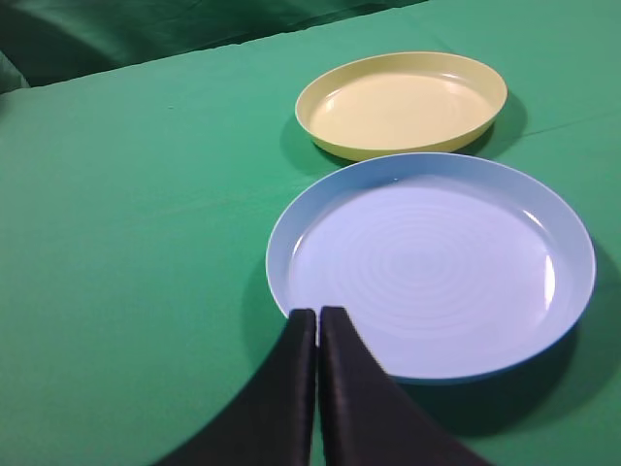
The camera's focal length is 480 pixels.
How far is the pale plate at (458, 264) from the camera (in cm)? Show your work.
Physical size: about 19.1 cm
Opposite edges: (308, 188), (562, 334)
Size in pixels = sqrt((562 - 308)^2 + (334 - 188)^2) = 293 px
Distance from the camera = focal length * physical size / size in pixels = 480 * 19.1 / 293 = 31.3 cm
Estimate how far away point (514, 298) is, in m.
0.29
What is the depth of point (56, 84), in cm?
67.6
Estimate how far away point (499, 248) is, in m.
0.32
